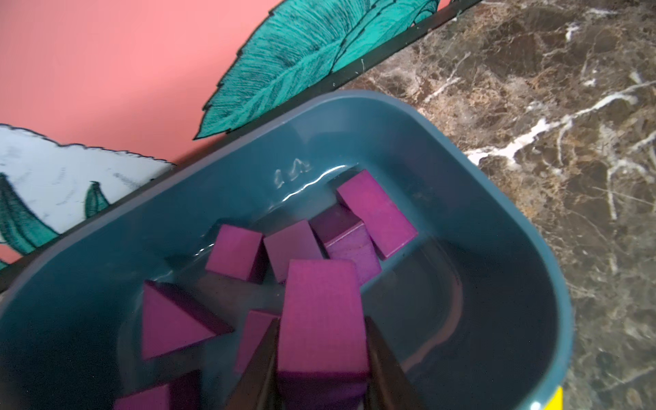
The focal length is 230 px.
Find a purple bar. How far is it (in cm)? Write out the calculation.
Location: (321, 312)
Opposite edges: (278, 334), (366, 334)
Size in pixels = 366 - 278 = 88 px
Real size ~ 2.9 cm
Depth = focal length * real size / size in pixels = 230 * 2.9 / 88 = 7.6 cm
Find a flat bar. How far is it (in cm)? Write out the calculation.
Location: (376, 213)
Opposite edges: (351, 178), (402, 247)
Size in pixels = sqrt((402 - 351)**2 + (247 - 178)**2) = 86 px
Real size ~ 6.0 cm
Depth = focal length * real size / size in pixels = 230 * 6.0 / 86 = 16.0 cm
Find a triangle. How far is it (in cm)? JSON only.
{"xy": [170, 319], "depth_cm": 13.2}
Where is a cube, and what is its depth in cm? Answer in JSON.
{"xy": [236, 255], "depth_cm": 14.4}
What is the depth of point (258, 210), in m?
0.18
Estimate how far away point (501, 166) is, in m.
0.19
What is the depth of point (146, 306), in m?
0.14
